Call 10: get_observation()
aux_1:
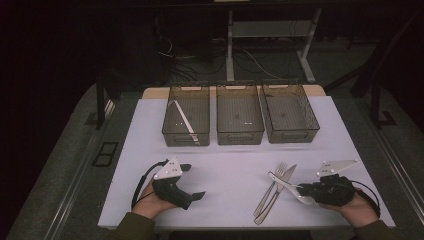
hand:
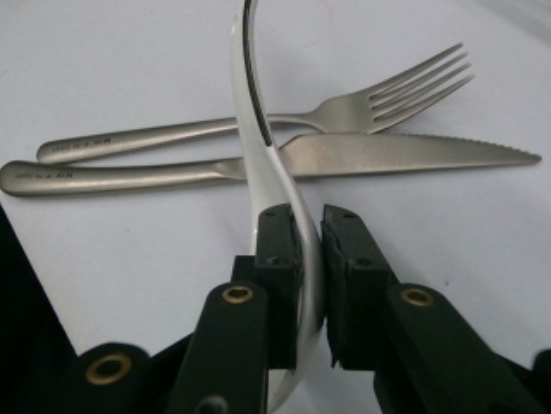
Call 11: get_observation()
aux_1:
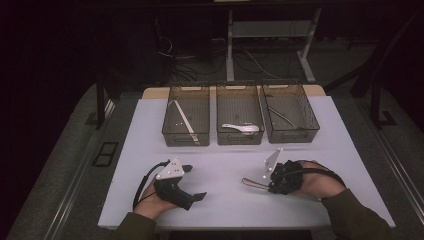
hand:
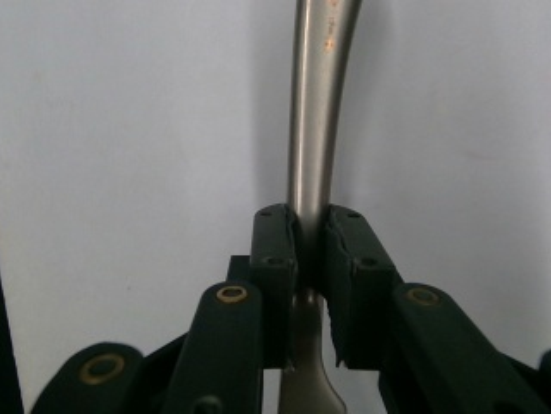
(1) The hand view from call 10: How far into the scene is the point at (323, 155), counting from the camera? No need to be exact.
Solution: ~0.16 m
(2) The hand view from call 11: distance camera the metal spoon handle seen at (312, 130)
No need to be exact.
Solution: ~0.09 m
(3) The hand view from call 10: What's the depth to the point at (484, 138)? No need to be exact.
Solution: ~0.15 m
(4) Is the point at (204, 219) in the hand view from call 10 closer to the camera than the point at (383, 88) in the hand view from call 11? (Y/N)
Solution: N
